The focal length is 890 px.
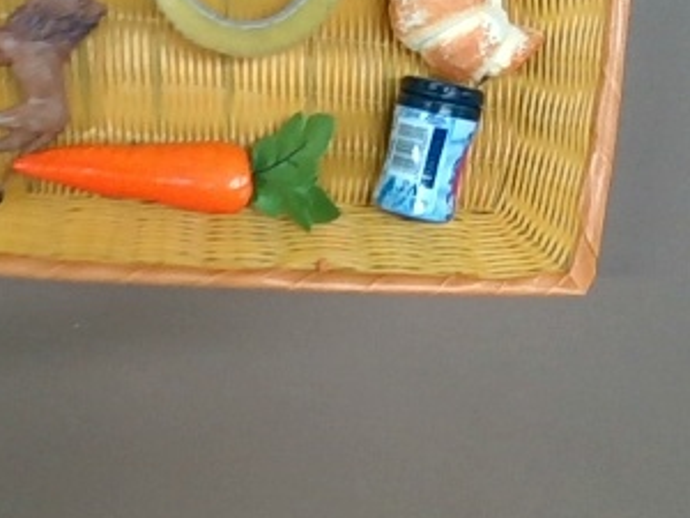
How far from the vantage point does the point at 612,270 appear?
0.590 meters

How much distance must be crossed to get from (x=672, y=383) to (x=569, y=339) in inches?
3.07

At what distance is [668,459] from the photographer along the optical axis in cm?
62.9

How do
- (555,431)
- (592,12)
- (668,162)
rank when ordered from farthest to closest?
1. (555,431)
2. (668,162)
3. (592,12)

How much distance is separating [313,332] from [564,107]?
0.671 feet

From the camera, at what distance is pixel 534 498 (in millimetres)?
626

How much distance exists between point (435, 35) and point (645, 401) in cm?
28.9

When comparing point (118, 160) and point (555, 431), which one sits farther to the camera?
point (555, 431)

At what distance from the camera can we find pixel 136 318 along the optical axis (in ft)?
1.841

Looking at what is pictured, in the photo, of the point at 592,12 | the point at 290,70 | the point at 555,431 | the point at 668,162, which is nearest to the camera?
the point at 592,12

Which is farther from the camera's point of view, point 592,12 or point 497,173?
point 497,173

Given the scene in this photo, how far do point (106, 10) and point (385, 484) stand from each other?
35.6 cm

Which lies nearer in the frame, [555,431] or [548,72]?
[548,72]

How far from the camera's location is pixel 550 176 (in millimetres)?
538

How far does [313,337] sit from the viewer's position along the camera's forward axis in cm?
57.8

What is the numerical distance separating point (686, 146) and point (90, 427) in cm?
41.8

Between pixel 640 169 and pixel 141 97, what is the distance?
31.1 cm

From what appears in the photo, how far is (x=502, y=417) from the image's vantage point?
607 mm

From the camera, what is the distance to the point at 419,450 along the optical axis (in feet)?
1.989

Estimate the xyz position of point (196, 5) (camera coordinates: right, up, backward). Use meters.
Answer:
(-0.082, 0.139, -0.482)

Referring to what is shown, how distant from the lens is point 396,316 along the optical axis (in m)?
0.581

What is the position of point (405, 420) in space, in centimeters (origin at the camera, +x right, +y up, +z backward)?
(3.9, -10.6, -60.0)

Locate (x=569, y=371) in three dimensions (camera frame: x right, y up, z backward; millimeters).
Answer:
(145, -74, -604)
